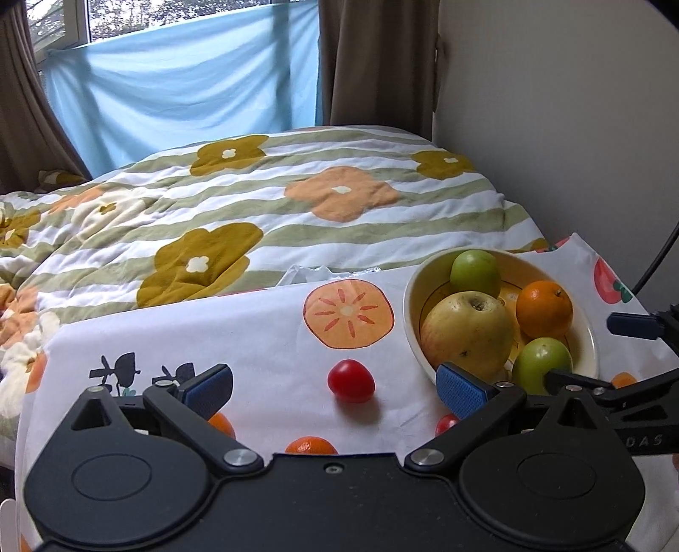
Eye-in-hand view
- Say which is more distant from the camera: the surface at (306, 439) or the surface at (563, 168). Reply in plain English.
- I'd go with the surface at (563, 168).
- Say which is more distant from the camera: the surface at (535, 446) or the surface at (158, 299). Reply in plain English.
- I'd go with the surface at (158, 299).
- Say which is more distant from the camera: the surface at (313, 431) or the surface at (552, 252). Reply in plain English.
- I'd go with the surface at (552, 252).
- Please estimate how far the surface at (563, 168) lies from the surface at (88, 340). Answer in centimetres. Reply in plain English.
- Roughly 113.2cm in a straight line.
- i need the depth for the surface at (88, 340)
Answer in centimetres. Reply in plain English.
- Close to 25.9cm.
- What's the distance between the surface at (535, 446) and the surface at (306, 439)? Answer in centimetres. Reply in plain English.
- roughly 15.6cm
- Could you tell me how far apart the surface at (313, 431) and the surface at (552, 252) really are? Answer in centimetres. Reply in plain English.
- About 39.3cm.
